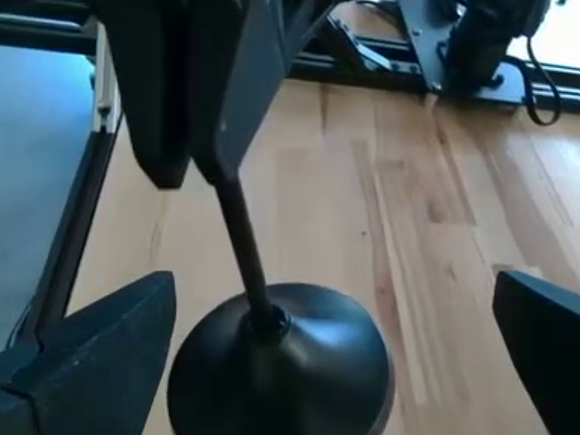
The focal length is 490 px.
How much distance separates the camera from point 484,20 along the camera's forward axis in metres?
0.481

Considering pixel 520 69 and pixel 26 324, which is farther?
pixel 520 69

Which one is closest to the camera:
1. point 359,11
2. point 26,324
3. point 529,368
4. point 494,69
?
point 529,368

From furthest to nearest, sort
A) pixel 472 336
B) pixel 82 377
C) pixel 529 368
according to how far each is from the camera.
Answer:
pixel 472 336
pixel 529 368
pixel 82 377

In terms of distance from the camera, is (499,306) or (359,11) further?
(359,11)

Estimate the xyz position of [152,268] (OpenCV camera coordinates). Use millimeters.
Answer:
(-97, 36, 349)

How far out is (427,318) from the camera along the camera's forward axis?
14.16 inches

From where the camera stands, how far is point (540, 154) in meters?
0.501

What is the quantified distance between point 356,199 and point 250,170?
95mm

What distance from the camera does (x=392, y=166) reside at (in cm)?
45.5

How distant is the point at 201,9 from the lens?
79 millimetres

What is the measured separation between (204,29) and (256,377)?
0.290 ft

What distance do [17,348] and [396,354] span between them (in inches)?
11.82

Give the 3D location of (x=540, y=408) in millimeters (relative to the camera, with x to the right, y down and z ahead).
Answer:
(47, 36, 91)

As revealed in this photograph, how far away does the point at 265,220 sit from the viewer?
15.41 inches

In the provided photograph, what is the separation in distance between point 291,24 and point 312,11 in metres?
0.016

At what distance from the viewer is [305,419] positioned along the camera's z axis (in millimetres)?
126

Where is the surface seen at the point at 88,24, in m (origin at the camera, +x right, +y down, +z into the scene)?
(-0.199, -0.190, 0.475)

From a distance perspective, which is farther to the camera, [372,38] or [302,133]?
[372,38]

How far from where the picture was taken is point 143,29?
79 mm

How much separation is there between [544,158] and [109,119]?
0.429 metres

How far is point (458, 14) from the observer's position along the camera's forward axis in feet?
1.983

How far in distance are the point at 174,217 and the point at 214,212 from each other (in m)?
0.032
